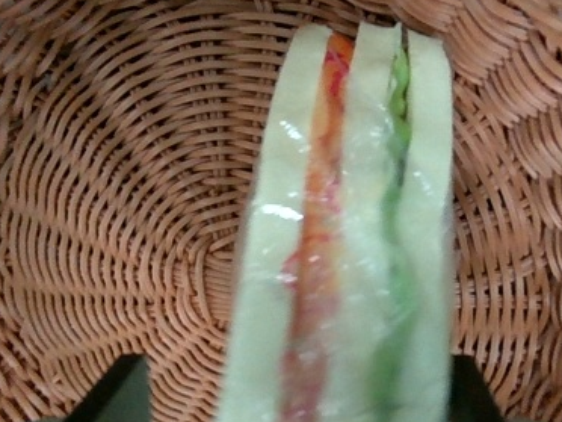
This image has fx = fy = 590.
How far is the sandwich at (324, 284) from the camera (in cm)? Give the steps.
Actual span: about 5.0 cm
Edge pixels: (239, 271), (451, 304)
Apparent span = sqrt((451 - 239)^2 + (304 - 271)^2) = 215 px
Distance = focal length * actual span / apparent span = 590 * 5.0 / 215 = 13.7 cm
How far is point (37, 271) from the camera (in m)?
0.24
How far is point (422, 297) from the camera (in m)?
0.13
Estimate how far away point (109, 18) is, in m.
0.21
